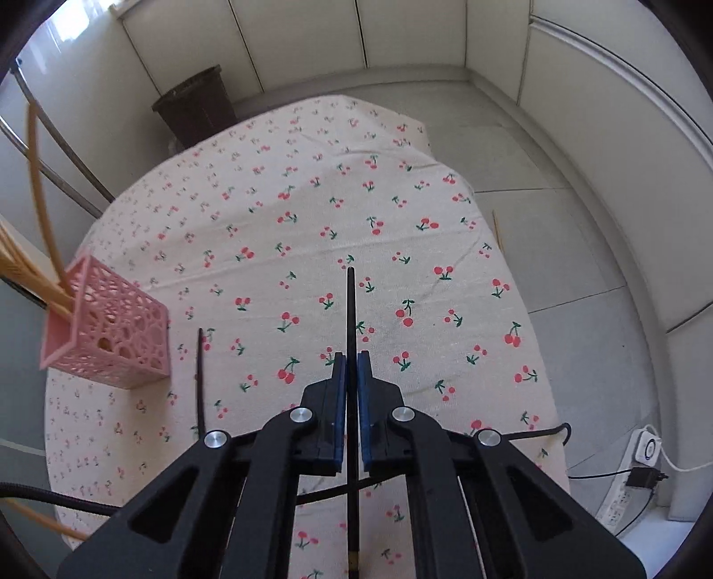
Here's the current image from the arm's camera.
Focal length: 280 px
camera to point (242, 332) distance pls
About 19.1 centimeters from the camera.
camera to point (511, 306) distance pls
About 16.8 centimeters from the camera.
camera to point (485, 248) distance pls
About 19.1 centimeters from the camera.
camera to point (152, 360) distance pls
About 17.2 centimeters from the camera.
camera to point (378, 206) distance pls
About 22.2 centimeters from the camera.
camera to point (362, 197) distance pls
About 22.8 centimeters from the camera.
